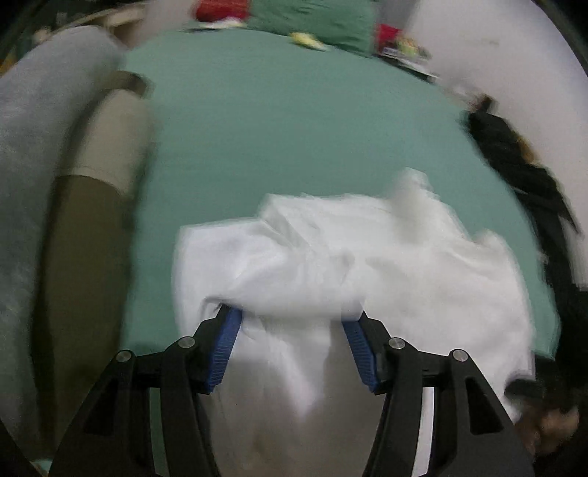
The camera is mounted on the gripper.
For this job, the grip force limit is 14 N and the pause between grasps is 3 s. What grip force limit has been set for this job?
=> 14 N
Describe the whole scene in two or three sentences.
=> A crumpled white cloth lies on a flat green surface, with two black gripper fingers reaching in from the bottom of the view. Grey and brownish padded-looking shapes run along the left side, and some blurry colourful items sit at the far edge.
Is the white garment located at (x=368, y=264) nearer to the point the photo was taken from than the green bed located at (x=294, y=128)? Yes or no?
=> yes
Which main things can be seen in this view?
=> White cloth, green surface, black gripper fingers
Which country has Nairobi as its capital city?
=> Nairobi is the capital city of Kenya.
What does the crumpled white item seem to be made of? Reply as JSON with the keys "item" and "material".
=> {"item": "crumpled white item", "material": "fabric"}
